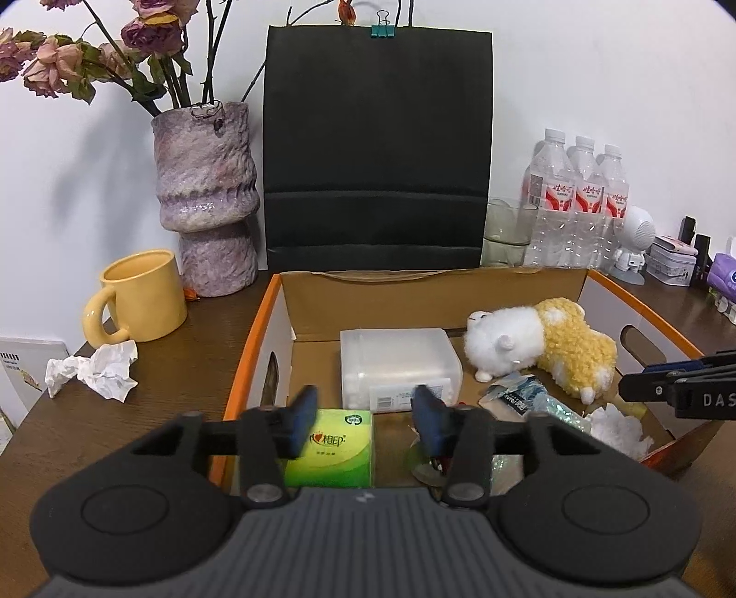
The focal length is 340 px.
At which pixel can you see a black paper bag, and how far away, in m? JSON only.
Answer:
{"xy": [377, 152], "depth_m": 0.346}

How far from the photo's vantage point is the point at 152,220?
468 mm

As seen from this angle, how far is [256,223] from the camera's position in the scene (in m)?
0.45

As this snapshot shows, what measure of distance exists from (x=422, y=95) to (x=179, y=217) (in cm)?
30.7

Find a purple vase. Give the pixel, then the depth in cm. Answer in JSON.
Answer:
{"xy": [205, 198], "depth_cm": 34.7}

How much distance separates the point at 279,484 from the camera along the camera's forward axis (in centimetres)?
6.3

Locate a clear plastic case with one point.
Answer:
(398, 368)

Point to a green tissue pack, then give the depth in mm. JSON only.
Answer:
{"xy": [331, 449], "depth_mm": 190}

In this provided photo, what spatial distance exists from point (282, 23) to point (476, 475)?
53.7 cm

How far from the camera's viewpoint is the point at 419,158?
0.35 m

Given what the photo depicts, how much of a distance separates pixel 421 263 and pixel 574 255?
0.30 metres

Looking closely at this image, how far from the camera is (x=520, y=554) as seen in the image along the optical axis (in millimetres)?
41

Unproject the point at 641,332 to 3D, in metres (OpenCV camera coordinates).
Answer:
(0.256, 0.023, 0.246)

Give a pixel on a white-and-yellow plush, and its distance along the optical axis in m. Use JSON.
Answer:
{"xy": [538, 350], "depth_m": 0.259}

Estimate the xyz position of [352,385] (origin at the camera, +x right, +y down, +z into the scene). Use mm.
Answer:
(-10, 51, 223)

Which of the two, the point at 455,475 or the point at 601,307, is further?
the point at 601,307

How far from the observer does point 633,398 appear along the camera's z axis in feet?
0.58

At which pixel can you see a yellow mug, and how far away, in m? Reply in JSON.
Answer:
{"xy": [138, 299], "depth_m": 0.301}

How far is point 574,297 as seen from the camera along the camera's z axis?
33.8cm

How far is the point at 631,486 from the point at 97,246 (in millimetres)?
709

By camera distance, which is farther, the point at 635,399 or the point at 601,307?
the point at 601,307

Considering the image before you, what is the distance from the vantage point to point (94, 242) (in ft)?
1.55

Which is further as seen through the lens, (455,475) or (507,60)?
(507,60)
